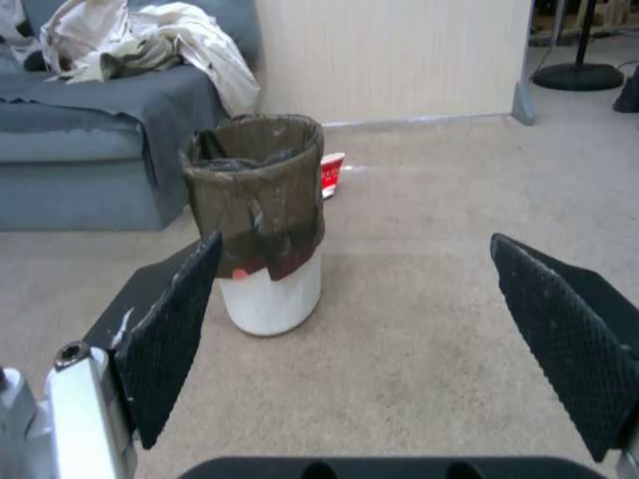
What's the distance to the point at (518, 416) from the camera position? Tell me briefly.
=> I'd estimate 0.43 meters.
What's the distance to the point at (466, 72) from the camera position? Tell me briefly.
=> I'd estimate 1.35 meters.
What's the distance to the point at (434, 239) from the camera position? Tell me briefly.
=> I'd estimate 0.76 meters.
